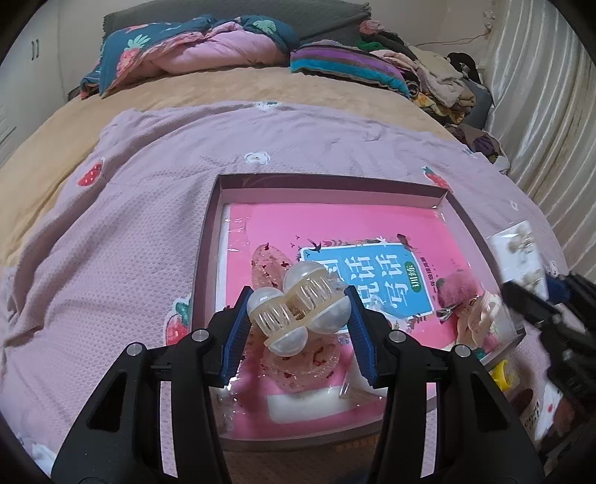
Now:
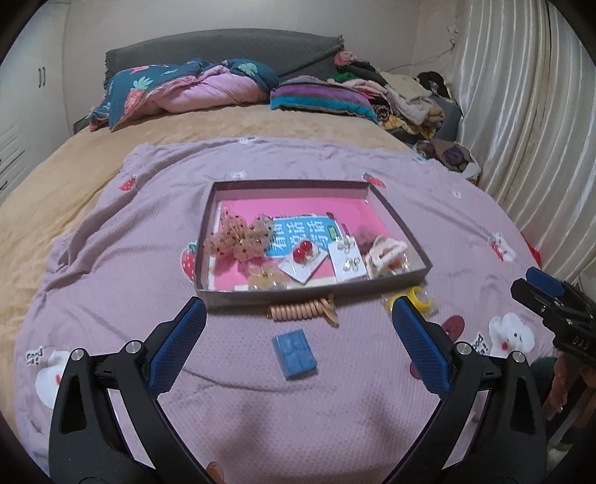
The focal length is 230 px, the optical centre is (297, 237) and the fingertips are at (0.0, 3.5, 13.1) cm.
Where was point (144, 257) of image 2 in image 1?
[105, 324]
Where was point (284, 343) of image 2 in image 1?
out of view
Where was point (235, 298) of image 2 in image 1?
[274, 450]
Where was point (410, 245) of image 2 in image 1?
[501, 297]
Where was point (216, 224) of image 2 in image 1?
[223, 255]
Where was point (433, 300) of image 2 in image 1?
[514, 377]
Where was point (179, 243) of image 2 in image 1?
[157, 300]
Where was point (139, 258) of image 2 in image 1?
[98, 323]
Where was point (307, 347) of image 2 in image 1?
out of view
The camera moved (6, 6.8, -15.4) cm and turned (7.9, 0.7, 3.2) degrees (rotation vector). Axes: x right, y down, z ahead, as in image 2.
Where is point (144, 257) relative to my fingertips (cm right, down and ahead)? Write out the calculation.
In image 1: (105, 324)
Lens distortion: too large to triangulate
Depth by eye ~ 26.9 cm
Right of the camera ~ -21.4 cm
Down from the camera ~ 2.9 cm
From the fingertips = (right, down, depth) - fingertips = (-21.4, 2.9, 26.9) - (0.0, 3.5, 13.1) = (-21.4, -0.6, 13.8) cm
Between the fingers? no
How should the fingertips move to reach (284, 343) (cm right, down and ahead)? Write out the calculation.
In image 1: out of view, so can't triangulate
Depth by eye ~ 19.8 cm
Right of the camera ~ -1.2 cm
Down from the camera ~ 9.9 cm
From the fingertips = (right, down, depth) - fingertips = (-1.2, 9.9, 19.8) - (0.0, 3.5, 13.1) = (-1.2, 6.4, 6.7) cm
Between the fingers? no
